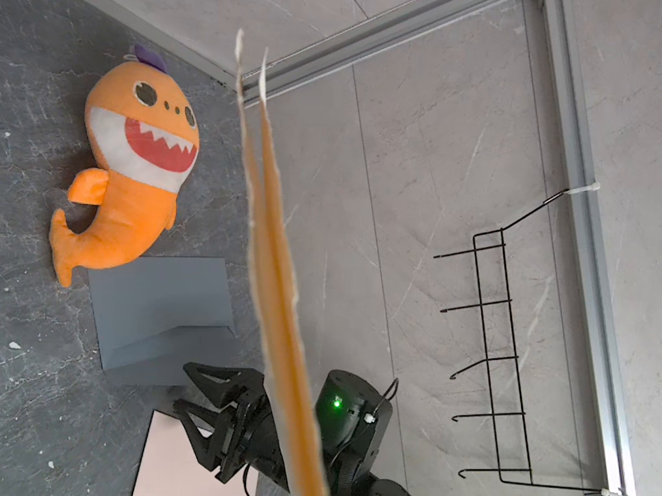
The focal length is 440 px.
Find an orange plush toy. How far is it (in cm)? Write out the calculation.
Pixel: (138, 114)
Edges: (100, 268), (161, 59)
Size in pixels = √((161 − 100)² + (268 − 59)²) = 218 px
Actual size ≈ 21.8 cm
Distance = focal length × actual size / size in pixels = 440 × 21.8 / 218 = 44.0 cm
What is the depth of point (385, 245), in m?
0.72
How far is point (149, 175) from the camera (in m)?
0.45
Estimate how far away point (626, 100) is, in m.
0.56
